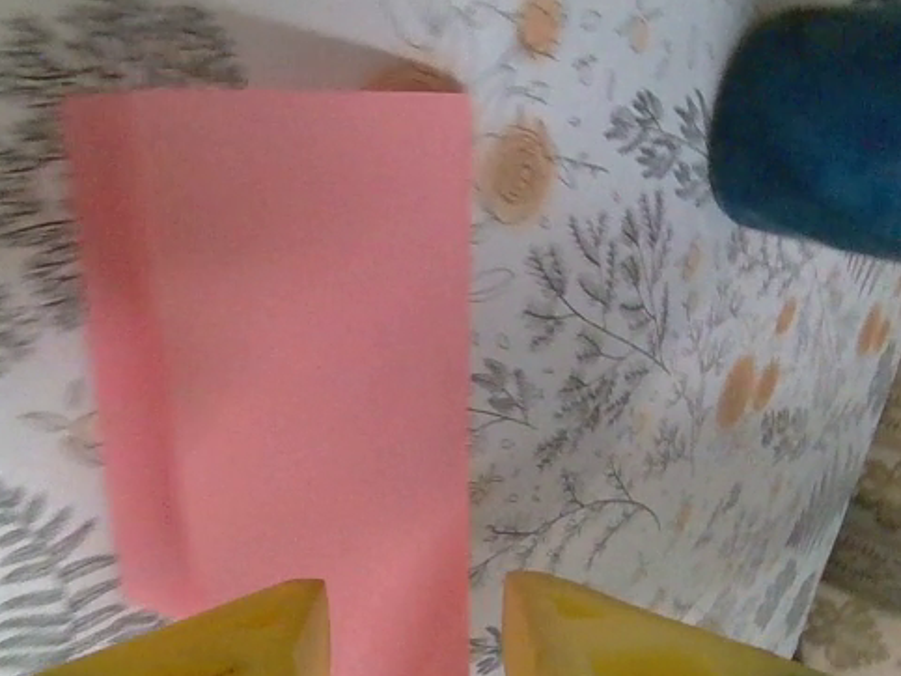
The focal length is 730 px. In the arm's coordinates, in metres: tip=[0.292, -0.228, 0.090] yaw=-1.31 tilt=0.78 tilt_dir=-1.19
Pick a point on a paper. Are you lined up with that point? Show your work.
Paper: at (288, 381)
Spot straight below the gripper: (178, 445)
Offset right in the image ≈ 0.025 m
Offset up in the image ≈ 0.006 m
Image right, in the arm's axes = (cos(yaw), sin(yaw)) = (cos(-1.31), sin(-1.31)) = (0.258, -0.966)
Image up, in the arm's axes = (-sin(yaw), cos(yaw)) = (0.966, 0.258)
Move = offset right × image right + offset up × image up = 0.025 × (0.258, -0.966) + 0.006 × (0.966, 0.258) = (0.012, -0.023) m
New position = tip + move = (0.292, -0.228) + (0.012, -0.023) = (0.304, -0.251) m
Distance to move = √(0.012² + (-0.023)²) = 0.026 m
Lined up (within 0.02 m)? 0.026 ≥ 0.02, so no
